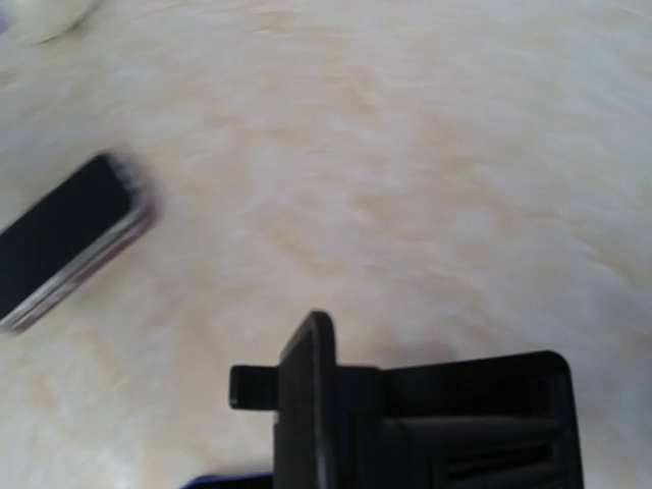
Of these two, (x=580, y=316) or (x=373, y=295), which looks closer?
(x=580, y=316)

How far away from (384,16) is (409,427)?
0.355m

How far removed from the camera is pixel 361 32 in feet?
1.268

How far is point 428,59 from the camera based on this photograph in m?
0.359

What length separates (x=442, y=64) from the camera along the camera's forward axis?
13.93 inches

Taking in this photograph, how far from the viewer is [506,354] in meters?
0.263

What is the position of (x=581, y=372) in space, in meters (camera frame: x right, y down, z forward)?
(0.135, 0.066, 0.249)

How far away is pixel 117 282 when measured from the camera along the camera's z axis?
34.4 centimetres

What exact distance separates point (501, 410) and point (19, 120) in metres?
0.487

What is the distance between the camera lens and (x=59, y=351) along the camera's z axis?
0.332m

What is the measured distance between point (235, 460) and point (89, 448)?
10.1 centimetres

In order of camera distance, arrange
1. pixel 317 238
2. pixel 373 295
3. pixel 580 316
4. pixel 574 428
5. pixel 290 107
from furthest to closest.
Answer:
pixel 290 107 > pixel 317 238 > pixel 373 295 > pixel 580 316 > pixel 574 428

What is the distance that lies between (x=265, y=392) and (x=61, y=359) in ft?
0.730

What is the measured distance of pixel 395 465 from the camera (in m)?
0.100

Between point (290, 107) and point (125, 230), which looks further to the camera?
point (290, 107)

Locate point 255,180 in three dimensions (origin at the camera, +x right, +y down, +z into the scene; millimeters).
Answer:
(-45, -44, 350)

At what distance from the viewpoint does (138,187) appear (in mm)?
354

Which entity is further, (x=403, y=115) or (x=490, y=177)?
(x=403, y=115)

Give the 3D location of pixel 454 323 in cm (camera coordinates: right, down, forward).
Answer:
(7.3, 4.3, 27.7)

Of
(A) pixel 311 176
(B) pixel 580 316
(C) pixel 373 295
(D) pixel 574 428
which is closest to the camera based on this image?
(D) pixel 574 428

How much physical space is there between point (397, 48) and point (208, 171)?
166 mm

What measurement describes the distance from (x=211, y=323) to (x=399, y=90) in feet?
0.664

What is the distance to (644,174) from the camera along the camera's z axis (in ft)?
0.929
